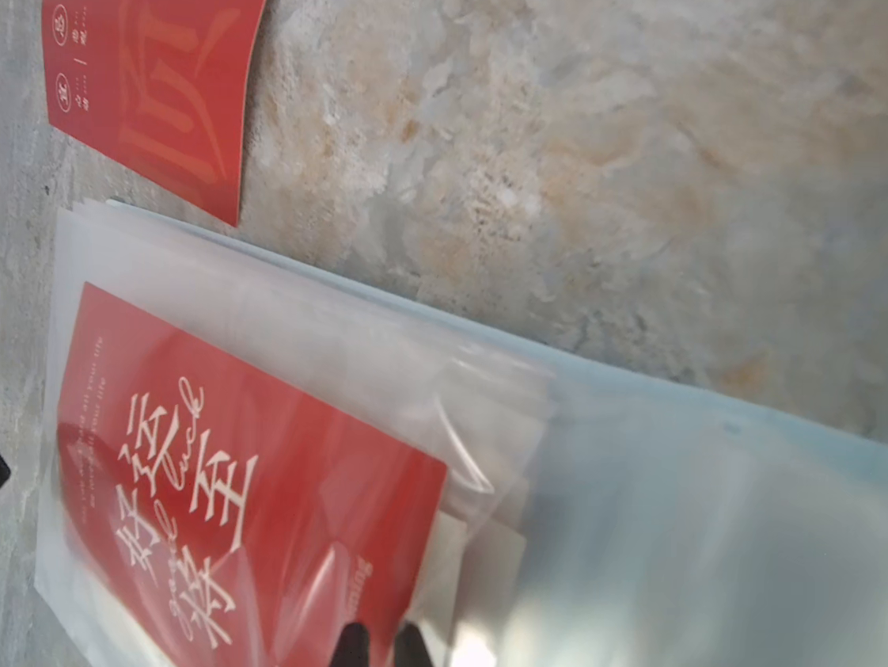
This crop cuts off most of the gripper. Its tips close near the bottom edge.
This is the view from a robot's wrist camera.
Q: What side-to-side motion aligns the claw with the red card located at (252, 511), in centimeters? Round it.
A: Should be 3 centimeters to the left.
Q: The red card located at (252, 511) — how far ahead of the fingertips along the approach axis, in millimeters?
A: 36 millimeters in the pointing direction.
